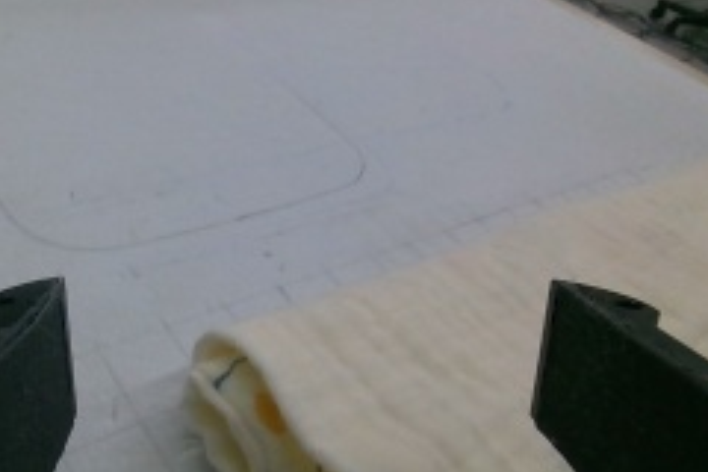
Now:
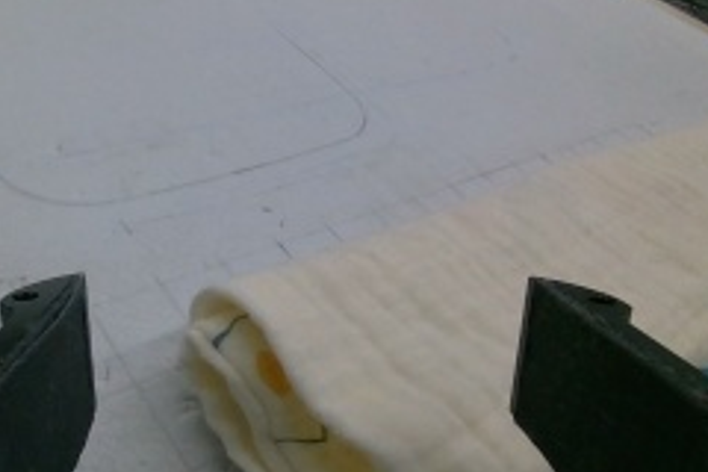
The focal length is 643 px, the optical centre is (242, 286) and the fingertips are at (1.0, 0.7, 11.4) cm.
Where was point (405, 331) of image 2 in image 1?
[396, 374]
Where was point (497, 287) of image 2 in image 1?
[485, 331]
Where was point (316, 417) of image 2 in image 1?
[311, 455]
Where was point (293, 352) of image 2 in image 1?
[289, 393]
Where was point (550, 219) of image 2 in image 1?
[538, 265]
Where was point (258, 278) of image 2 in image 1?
[256, 323]
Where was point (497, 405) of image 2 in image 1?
[482, 445]
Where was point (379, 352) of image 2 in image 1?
[370, 394]
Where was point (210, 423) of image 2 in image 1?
[211, 460]
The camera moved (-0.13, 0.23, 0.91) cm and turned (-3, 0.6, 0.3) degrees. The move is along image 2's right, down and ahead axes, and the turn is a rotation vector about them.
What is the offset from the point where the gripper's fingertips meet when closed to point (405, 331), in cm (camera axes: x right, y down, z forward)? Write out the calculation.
Match in image 1: (396, 374)
Lens distortion: small
Corrected for the turn = (396, 374) rotated by (3, -0.6, -0.3) degrees = (388, 339)
Disparity in x = 388 − 405 = -17 px
Pixels from centre = 388 − 242 = 146 px
Depth = (focal length × move right − pixels from centre × move ahead) / disparity = (643 × (-0.13) − 146 × 0.91) / (-17) = (-83.59 − 132.86) / (-17) = -216.45 / (-17) = 12.7 cm
Right of the camera = (x − centre x) × depth / focal length = (405 − 242) × 12.7 / 643 = 3.2 cm
Down from the camera = (y − centre y) × depth / focal length = (331 − 286) × 12.7 / 643 = 0.9 cm
Offset = (right, down, depth) − fingertips = (3.2, 0.9, 12.7) − (1.0, 0.7, 11.4) = (2.2, 0.2, 1.3) cm
Would closing now pinch that exact spot? maybe
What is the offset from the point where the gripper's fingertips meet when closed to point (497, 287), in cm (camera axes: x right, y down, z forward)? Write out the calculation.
Match in image 1: (485, 331)
Lens distortion: small
Corrected for the turn = (485, 331) rotated by (3, -0.6, -0.3) degrees = (477, 296)
Disparity in x = 477 − 497 = -20 px
Pixels from centre = 477 − 242 = 235 px
Depth = (focal length × move right − pixels from centre × move ahead) / disparity = (643 × (-0.13) − 235 × 0.91) / (-20) = (-83.59 − 213.85) / (-20) = -297.44 / (-20) = 14.9 cm
Right of the camera = (x − centre x) × depth / focal length = (497 − 242) × 14.9 / 643 = 5.9 cm
Down from the camera = (y − centre y) × depth / focal length = (287 − 286) × 14.9 / 643 = 0.0 cm
Offset = (right, down, depth) − fingertips = (5.9, 0.0, 14.9) − (1.0, 0.7, 11.4) = (4.9, -0.7, 3.5) cm
Would closing now pinch that exact spot? no
